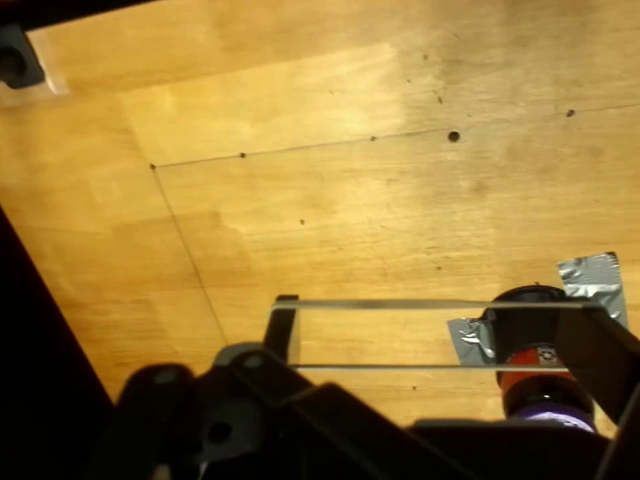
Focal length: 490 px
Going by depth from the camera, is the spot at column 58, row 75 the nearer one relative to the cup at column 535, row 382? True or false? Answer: false
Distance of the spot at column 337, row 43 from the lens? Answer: 0.398 metres
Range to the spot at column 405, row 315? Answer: 0.519 metres
